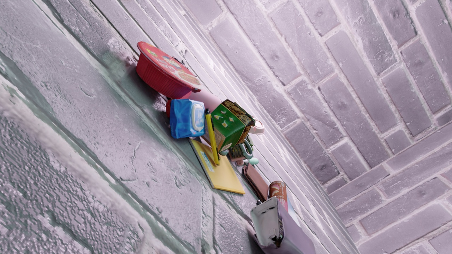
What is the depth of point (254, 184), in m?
1.06
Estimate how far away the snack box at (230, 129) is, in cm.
91.1
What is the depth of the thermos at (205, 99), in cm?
102.7
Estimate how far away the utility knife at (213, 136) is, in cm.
83.9
